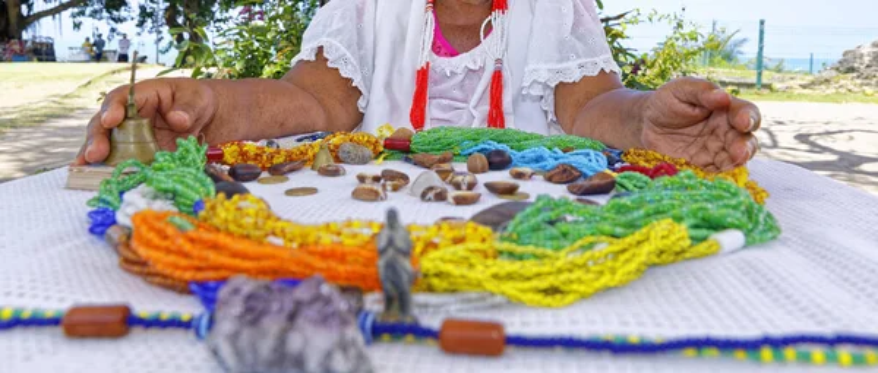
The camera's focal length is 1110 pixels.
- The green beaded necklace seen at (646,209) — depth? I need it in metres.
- 0.782 metres
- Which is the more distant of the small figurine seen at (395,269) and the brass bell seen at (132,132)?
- the brass bell
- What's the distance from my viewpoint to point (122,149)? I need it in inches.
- 38.9 inches
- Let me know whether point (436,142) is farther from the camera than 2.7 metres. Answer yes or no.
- no
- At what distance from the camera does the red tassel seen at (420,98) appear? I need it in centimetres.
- 143.3 centimetres
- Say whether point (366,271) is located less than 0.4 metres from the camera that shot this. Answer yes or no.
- no
